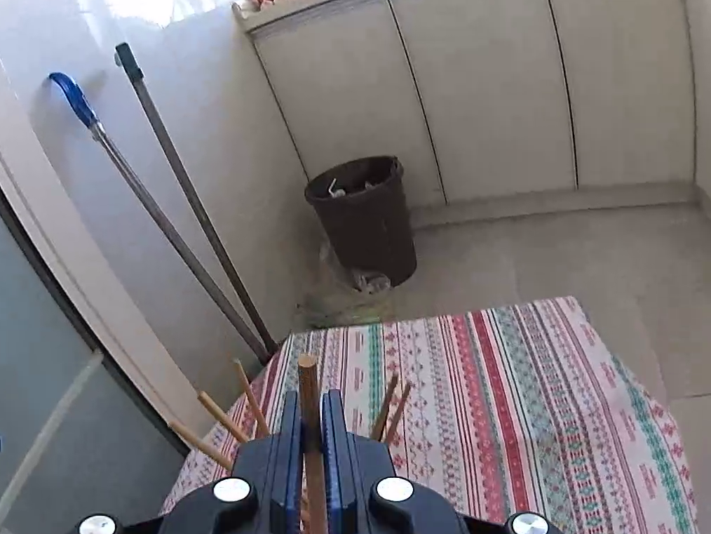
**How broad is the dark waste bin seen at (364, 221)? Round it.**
8 in

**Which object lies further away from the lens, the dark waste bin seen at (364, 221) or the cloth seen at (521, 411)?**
The dark waste bin

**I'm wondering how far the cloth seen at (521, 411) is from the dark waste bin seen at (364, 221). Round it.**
26 in

